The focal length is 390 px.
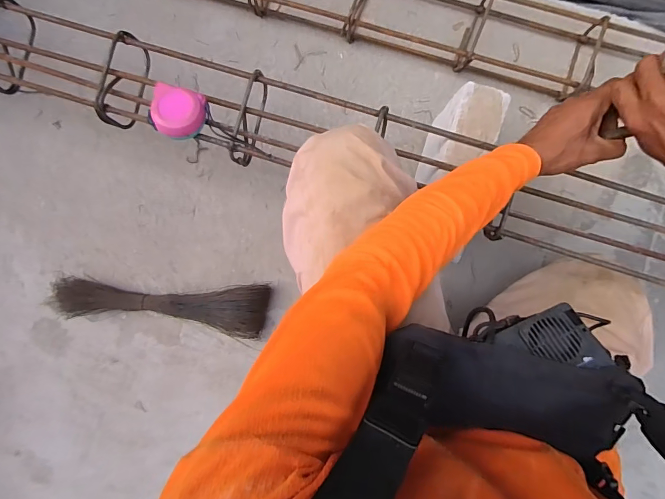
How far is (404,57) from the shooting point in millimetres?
800

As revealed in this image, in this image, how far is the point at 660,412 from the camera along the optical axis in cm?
30.8

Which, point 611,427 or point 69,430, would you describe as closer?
point 611,427

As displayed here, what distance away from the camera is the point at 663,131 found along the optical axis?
0.40m

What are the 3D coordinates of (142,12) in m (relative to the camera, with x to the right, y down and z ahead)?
(-0.394, -0.490, 0.777)

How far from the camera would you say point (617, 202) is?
2.654 feet

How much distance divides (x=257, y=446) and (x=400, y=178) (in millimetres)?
358

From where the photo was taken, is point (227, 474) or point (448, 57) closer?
point (227, 474)

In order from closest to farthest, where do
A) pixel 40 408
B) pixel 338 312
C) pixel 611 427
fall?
pixel 338 312 < pixel 611 427 < pixel 40 408

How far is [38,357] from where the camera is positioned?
805 millimetres

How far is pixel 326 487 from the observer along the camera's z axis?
0.21m

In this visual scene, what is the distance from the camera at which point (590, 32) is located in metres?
0.78

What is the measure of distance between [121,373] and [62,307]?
0.604 ft

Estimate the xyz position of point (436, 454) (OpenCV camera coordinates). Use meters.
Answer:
(0.079, 0.157, 0.305)

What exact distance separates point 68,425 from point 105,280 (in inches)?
12.52

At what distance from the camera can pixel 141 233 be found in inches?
31.43

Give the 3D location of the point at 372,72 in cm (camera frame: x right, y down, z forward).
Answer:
(7.8, -35.6, 78.9)

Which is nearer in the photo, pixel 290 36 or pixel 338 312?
pixel 338 312

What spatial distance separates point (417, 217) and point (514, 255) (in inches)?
19.27

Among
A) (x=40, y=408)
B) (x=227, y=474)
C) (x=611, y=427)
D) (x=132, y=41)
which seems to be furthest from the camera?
(x=40, y=408)

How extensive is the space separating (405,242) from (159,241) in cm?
60.1

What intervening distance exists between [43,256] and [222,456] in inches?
33.86

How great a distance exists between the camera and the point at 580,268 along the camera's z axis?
69.1 centimetres
